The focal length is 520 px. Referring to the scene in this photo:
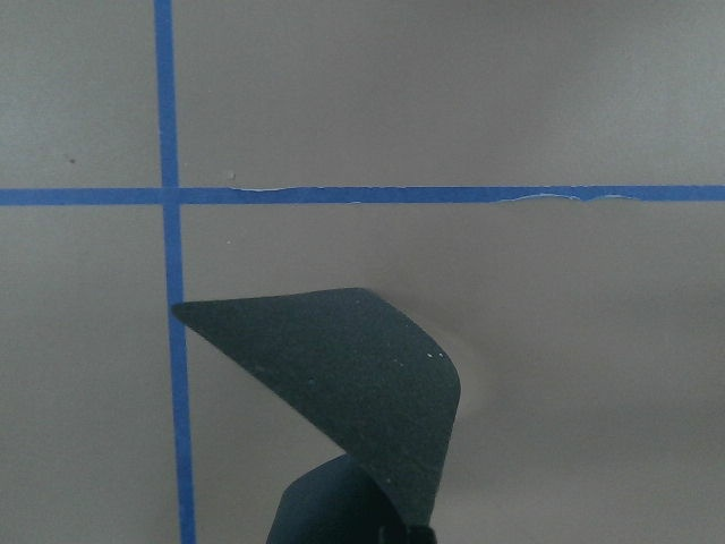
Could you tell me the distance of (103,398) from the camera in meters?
0.328

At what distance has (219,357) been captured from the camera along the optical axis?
0.329 metres

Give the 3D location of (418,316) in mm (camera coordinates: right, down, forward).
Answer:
(35, 30, 332)

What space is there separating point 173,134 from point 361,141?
11.3 centimetres

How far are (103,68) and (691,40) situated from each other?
1.167 ft

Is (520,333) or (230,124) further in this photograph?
(520,333)

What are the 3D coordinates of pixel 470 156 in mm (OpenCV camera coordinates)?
(66, -70, 322)

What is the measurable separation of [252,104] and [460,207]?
0.463 feet

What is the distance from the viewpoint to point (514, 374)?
339mm

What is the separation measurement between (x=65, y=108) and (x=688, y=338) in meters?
0.414

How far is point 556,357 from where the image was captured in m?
0.338

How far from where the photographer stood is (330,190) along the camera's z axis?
1.051 ft

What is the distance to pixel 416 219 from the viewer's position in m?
0.325

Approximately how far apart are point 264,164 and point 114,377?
0.534ft

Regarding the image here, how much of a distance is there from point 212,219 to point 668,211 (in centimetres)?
28.7

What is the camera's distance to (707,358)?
34.3cm

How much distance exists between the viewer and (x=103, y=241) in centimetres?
31.7

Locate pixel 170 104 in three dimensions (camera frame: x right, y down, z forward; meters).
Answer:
(-0.114, -0.098, 0.310)

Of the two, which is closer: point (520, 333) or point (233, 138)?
point (233, 138)

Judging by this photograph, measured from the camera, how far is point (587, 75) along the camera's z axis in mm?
320
